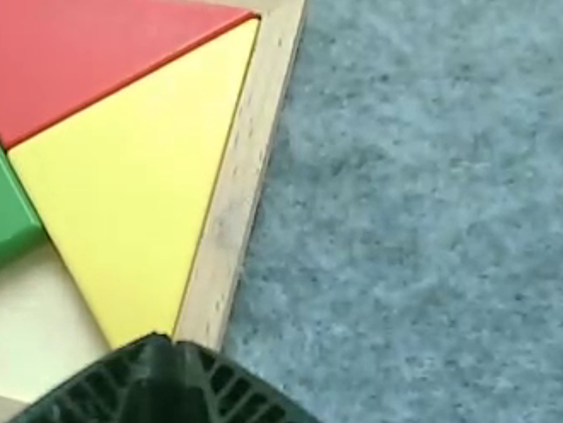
**Question:** Need the closer of point (290, 391) and point (84, 2) to the camera.
**Answer:** point (290, 391)

**Question:** farther from camera: point (99, 309) or the red triangle located at (57, 41)?
**Answer:** red triangle located at (57, 41)

**Question:** Measure the tray located at (256, 186) to point (46, 43), straight line. Measure in centimeters. Round it. Number only.
**Answer:** 6

**Question:** Distance of the tray located at (256, 186) from the lens? Measure in centimeters. Round it. Number only.
**Answer:** 17

